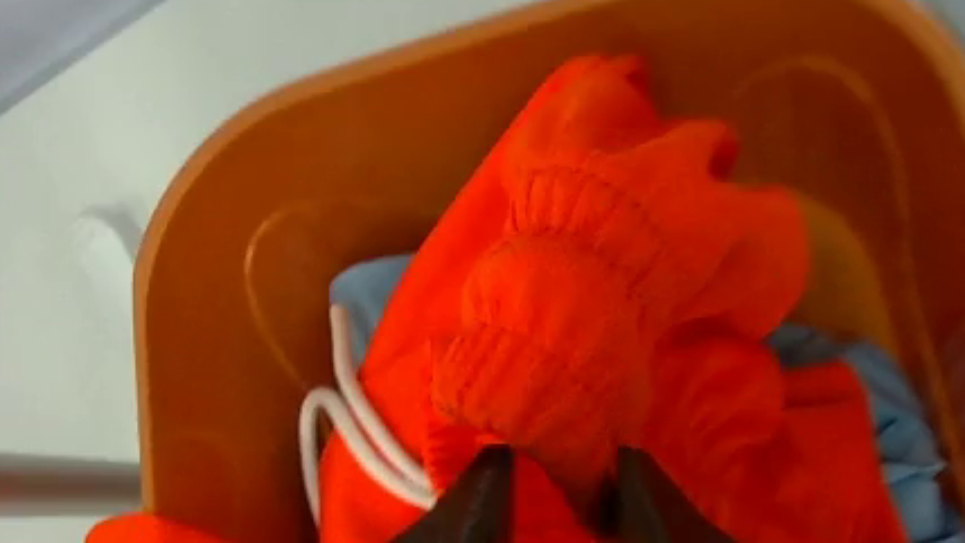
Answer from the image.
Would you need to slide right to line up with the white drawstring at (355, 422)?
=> nope
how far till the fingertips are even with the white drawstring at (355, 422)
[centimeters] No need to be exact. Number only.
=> 10
